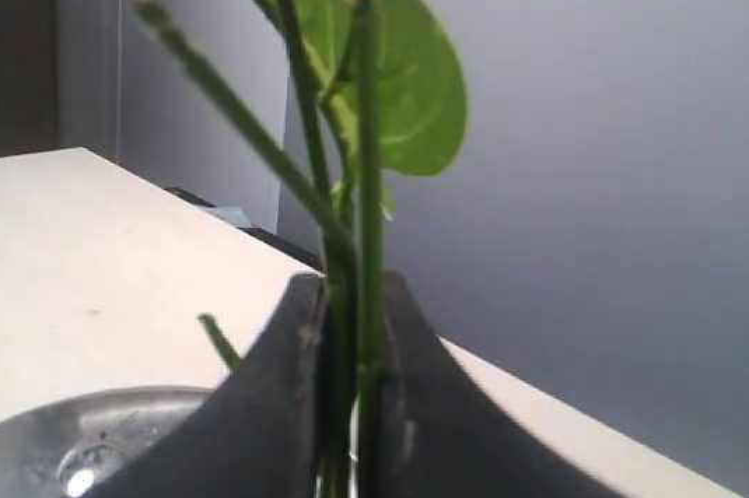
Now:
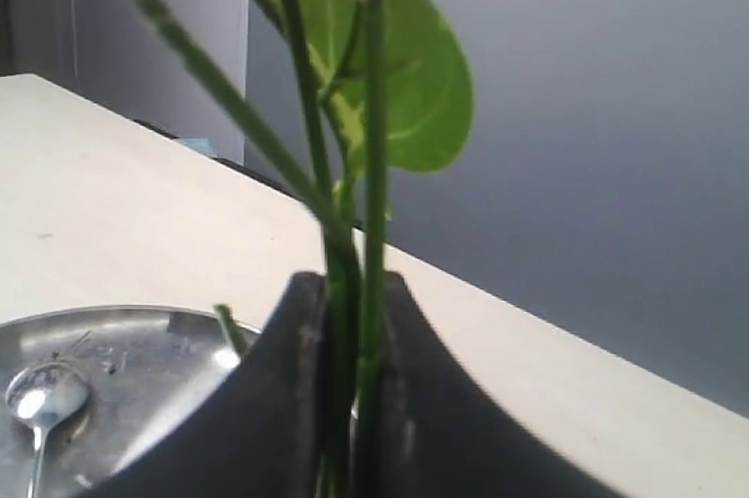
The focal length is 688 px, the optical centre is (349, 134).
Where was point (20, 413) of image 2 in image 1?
[69, 491]
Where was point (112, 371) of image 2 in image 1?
hidden
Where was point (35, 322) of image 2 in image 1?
[85, 401]
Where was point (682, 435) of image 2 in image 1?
out of view
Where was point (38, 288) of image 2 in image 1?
[86, 366]
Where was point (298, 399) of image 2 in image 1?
on the gripper
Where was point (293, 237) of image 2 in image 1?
hidden
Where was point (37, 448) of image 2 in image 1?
out of view
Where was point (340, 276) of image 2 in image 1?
on the gripper
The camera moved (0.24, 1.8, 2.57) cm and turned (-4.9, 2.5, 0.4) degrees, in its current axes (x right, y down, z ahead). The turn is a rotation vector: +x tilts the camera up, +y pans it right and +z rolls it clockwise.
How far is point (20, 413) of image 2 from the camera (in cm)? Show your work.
Same point in image 1: (69, 491)
Lens distortion: small
Corrected for the turn = (69, 491) rotated by (4.9, -2.5, -0.4) degrees = (48, 427)
Shift in x = 48 − 20 = 28 px
Pixels from centre = 48 − 349 = -301 px
Depth = (focal length × move right − pixels from centre × move ahead) / shift = (688 × 0.24 − (-301) × 2.57) / 28 = (165.12 − (-773.57)) / 28 = 938.69 / 28 = 33.5 cm
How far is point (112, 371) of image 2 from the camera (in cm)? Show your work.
Same point in image 1: hidden, so can't triangulate
Depth ≈ 37.1 cm
